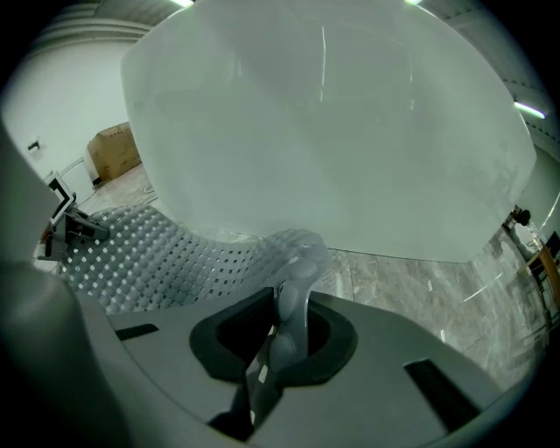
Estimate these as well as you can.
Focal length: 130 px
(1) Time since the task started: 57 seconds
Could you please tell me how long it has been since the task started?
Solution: It has been 57 seconds since the task started.
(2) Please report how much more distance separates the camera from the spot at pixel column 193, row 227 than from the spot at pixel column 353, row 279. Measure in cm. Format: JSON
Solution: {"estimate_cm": 12.2}
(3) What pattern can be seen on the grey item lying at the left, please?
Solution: A grid of small holes
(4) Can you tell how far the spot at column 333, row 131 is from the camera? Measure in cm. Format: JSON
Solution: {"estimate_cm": 17.2}
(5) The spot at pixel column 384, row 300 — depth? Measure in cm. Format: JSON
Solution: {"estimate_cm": 23.2}
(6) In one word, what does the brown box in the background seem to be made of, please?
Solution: Cardboard
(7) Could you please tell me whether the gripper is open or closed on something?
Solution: The gripper appears to be closed on part of the grey, flexible item.
